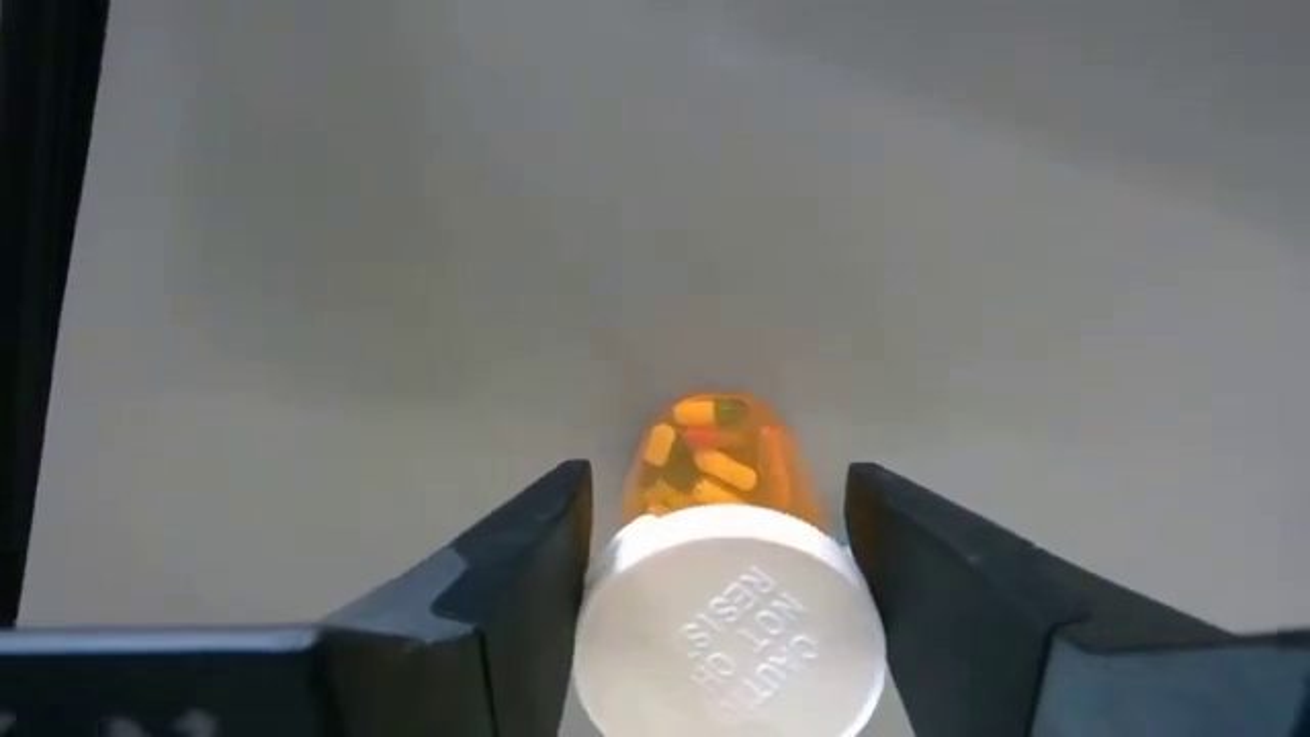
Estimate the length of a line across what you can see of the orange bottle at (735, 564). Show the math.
True size ≈ 3.5 cm
Opposite edges: (594, 564), (854, 564)
Apparent size = 854 - 594 = 260 px
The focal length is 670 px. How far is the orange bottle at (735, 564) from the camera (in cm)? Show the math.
Depth = focal length * true size / apparent size = 670 * 3.5 / 260 = 9.0 cm
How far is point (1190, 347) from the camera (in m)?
0.142
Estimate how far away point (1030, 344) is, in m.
0.144
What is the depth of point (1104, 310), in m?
0.141
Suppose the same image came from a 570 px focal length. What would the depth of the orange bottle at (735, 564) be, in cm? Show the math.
Depth = focal length * true size / apparent size = 570 * 3.5 / 260 = 7.7 cm
